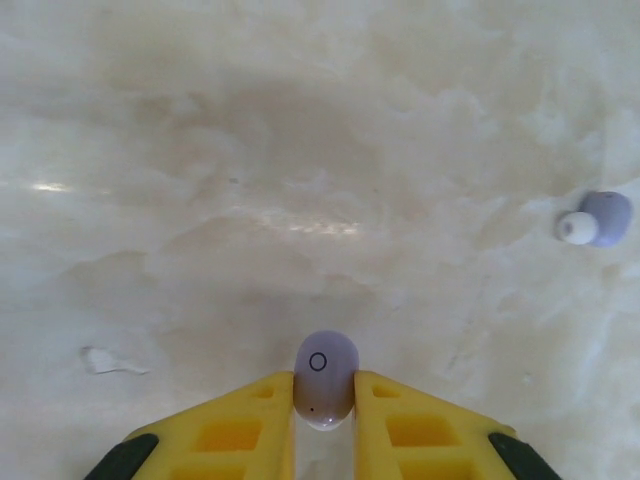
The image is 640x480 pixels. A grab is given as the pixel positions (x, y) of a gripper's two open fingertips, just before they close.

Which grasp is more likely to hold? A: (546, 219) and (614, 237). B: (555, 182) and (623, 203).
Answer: A

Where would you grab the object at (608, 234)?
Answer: [[565, 274], [609, 163]]

